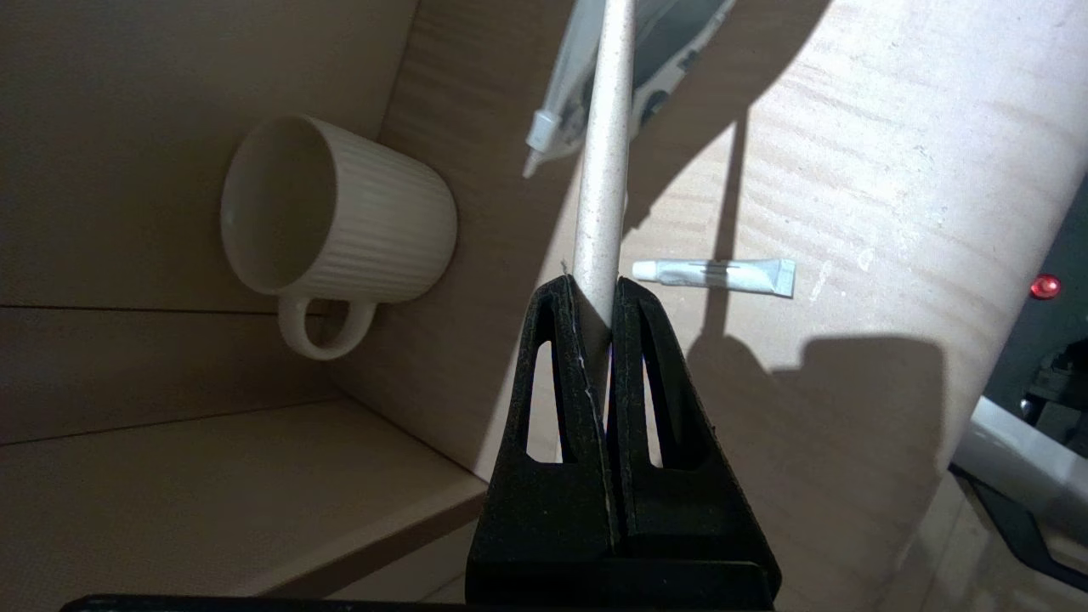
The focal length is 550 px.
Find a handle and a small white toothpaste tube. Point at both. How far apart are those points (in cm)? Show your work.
Handle: at (603, 170), depth: about 12.2 cm
Small white toothpaste tube: at (715, 276), depth: about 25.9 cm
Offset across the image: about 6.9 cm
Depth offset = 25.9 - 12.2 = 13.7 cm
Total distance = sqrt(offset across the image^2 + depth offset^2) = sqrt(6.9^2 + 13.7^2) = 15.3 cm
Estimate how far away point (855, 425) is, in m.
0.237
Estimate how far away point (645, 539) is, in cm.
7.2
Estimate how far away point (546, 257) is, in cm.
30.7
